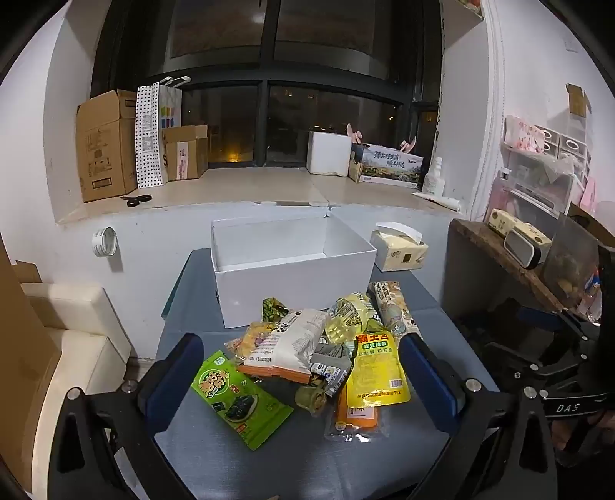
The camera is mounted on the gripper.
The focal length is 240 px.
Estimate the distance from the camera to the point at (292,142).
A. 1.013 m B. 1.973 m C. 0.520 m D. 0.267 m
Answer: A. 1.013 m
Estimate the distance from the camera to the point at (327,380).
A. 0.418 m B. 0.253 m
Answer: B. 0.253 m
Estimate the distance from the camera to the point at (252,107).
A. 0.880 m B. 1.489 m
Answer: A. 0.880 m
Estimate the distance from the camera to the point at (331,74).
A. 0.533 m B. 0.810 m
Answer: B. 0.810 m
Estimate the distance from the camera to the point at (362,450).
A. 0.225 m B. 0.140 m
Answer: A. 0.225 m
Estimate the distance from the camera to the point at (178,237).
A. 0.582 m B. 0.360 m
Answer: A. 0.582 m
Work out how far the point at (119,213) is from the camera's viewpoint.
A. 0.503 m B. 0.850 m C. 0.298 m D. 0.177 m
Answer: A. 0.503 m
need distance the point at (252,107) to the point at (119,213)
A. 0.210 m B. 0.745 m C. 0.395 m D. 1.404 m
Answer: B. 0.745 m
